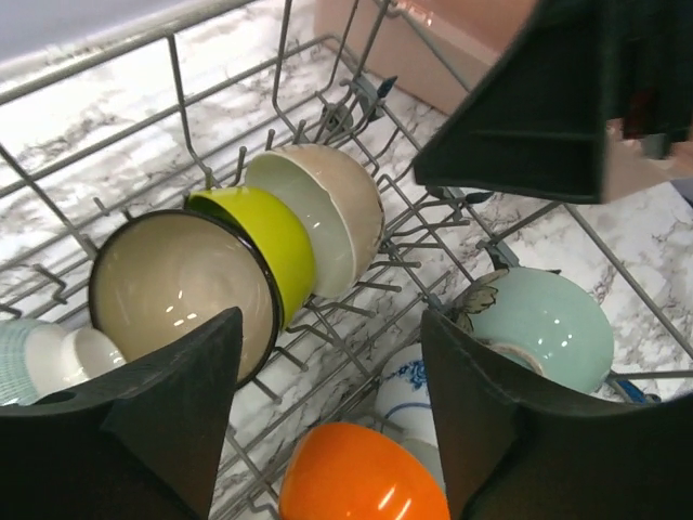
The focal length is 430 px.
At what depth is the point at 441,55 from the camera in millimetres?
293

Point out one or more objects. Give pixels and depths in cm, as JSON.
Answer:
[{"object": "mint green bowl", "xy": [536, 325], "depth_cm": 28.8}, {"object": "orange bowl", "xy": [357, 478], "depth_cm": 23.8}, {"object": "dark teal bowl", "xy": [179, 286], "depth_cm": 29.1}, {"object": "yellow-green bowl", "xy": [265, 230], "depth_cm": 25.8}, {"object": "blue-flowered white bowl", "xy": [403, 395], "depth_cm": 27.6}, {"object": "beige bowl", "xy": [344, 206], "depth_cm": 26.4}]

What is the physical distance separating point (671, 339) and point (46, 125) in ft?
2.220

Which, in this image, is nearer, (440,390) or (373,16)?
(440,390)

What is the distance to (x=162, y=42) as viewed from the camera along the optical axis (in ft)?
1.401

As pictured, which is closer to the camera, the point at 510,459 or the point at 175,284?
the point at 510,459

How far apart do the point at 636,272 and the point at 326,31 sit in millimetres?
445

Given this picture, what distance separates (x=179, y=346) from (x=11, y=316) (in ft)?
1.011

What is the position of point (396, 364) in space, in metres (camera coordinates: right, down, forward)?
(0.033, 0.070, 0.300)

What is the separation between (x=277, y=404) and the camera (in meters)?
0.352

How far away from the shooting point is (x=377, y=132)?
0.460 meters

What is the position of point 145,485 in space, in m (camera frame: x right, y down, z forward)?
(-0.038, 0.041, 0.079)

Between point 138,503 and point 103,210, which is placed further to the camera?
point 103,210

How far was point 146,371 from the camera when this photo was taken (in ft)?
0.295

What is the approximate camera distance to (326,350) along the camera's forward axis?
377 millimetres

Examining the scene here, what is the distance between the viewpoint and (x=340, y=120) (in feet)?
1.318

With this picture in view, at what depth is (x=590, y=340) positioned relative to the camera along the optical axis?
11.39 inches

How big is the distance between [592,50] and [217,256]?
22.9cm
